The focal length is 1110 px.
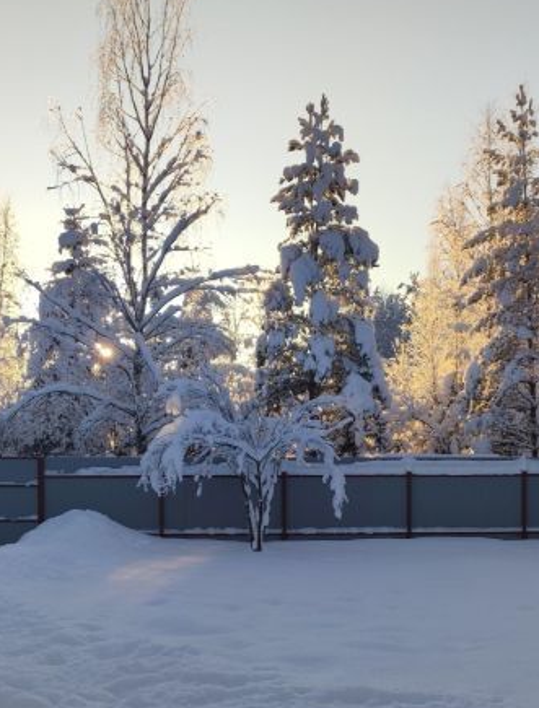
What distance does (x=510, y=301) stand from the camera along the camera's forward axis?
31.0 metres

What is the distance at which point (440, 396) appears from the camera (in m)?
38.0

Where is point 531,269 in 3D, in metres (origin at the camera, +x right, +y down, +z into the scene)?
(7.32, -2.37, 31.02)

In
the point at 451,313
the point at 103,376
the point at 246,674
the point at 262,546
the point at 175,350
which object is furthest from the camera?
the point at 451,313

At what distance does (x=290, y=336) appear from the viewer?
2978 cm

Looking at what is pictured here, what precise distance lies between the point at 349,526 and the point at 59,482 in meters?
5.88

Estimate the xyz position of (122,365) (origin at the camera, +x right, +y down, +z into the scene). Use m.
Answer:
(-3.57, 0.28, 27.05)

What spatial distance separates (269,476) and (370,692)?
11838mm

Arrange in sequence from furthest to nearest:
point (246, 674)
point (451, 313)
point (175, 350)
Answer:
point (451, 313) > point (175, 350) > point (246, 674)

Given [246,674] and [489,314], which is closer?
[246,674]

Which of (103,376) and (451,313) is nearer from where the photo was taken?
(103,376)

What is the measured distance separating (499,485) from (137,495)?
7.20m

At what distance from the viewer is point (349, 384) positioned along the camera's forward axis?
2887 cm

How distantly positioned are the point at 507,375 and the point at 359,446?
15.0 feet

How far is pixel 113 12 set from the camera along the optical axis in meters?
27.3

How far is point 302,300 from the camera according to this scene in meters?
29.3

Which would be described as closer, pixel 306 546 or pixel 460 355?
pixel 306 546

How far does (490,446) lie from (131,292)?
11733 millimetres

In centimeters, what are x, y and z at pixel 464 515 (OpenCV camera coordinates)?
(389, 320, 2234)

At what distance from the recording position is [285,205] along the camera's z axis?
98.6 ft

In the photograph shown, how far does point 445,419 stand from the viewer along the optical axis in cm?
3666

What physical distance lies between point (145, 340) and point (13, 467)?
15.9 ft

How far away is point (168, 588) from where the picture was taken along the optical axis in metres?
15.3
